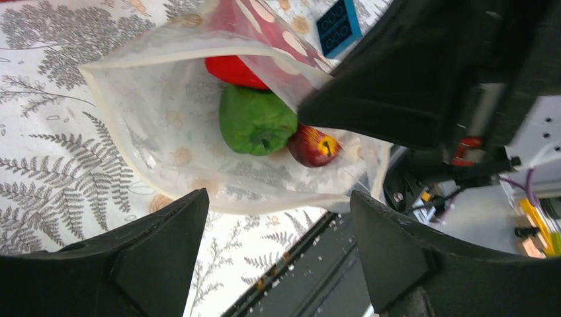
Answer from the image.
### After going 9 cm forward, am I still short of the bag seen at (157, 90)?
Yes

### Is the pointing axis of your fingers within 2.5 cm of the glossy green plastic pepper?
No

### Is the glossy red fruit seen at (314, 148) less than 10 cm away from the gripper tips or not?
No

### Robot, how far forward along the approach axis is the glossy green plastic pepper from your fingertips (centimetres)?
Around 12.3 cm

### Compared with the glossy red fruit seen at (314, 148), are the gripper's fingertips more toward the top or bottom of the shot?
Bottom

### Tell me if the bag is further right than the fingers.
No

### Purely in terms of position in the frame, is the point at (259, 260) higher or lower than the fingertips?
Lower

